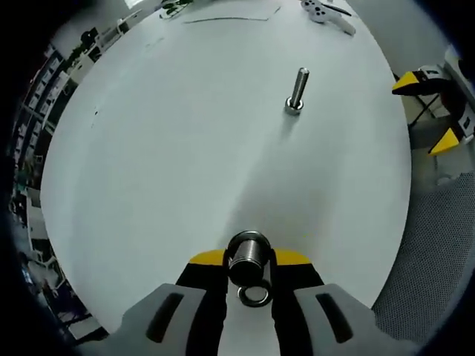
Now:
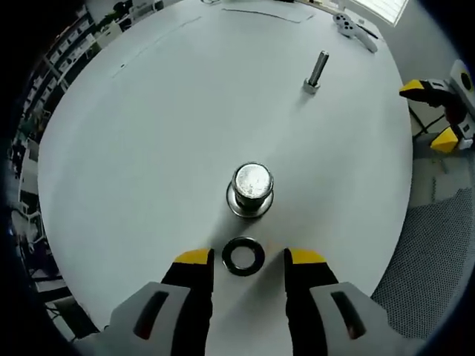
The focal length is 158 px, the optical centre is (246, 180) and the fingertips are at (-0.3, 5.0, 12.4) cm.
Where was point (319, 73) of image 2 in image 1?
[300, 92]
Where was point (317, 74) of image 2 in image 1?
[298, 94]
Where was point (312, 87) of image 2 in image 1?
[294, 109]
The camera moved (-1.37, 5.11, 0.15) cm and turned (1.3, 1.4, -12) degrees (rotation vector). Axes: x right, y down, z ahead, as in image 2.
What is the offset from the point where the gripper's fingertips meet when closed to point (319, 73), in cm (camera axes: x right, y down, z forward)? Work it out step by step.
Match in image 1: (300, 92)
Lens distortion: too large to triangulate
Depth by eye ≈ 13.1 cm
Right of the camera ≈ 8.1 cm
Down from the camera ≈ -12.0 cm
Offset = (right, down, depth) - fingertips = (8.1, -12.0, 13.1) - (-0.3, 5.0, 12.4) = (8.4, -17.0, 0.7) cm
If I closed now, would that point be between the fingertips? no
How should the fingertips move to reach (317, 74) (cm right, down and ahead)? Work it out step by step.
Match in image 1: (298, 94)
Lens distortion: too large to triangulate
Depth by eye ≈ 13.4 cm
Right of the camera ≈ 7.9 cm
Down from the camera ≈ -12.0 cm
Offset = (right, down, depth) - fingertips = (7.9, -12.0, 13.4) - (-0.3, 5.0, 12.4) = (8.2, -17.0, 1.0) cm
If I closed now, would that point be between the fingertips? no
